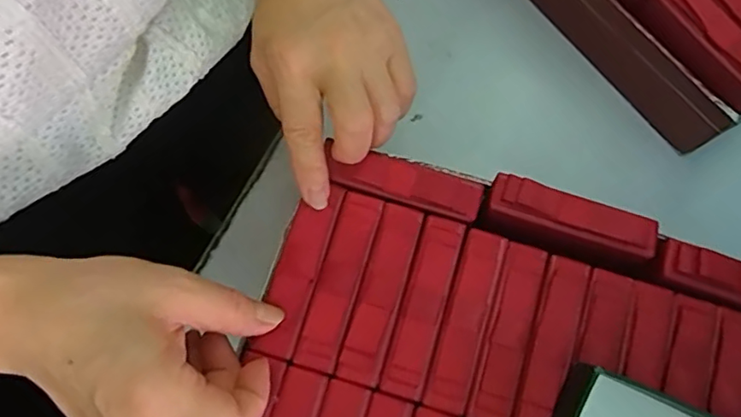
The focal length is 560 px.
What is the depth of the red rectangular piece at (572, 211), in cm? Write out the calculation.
Endpoints: (490, 189), (657, 240)
Actual size ≈ 9.2 cm
Apparent size = √((657 − 490)² + (240 − 189)²) = 175 px
Depth = focal length × actual size ÷ apparent size = 560 × 9.2 ÷ 175 = 29.4 cm
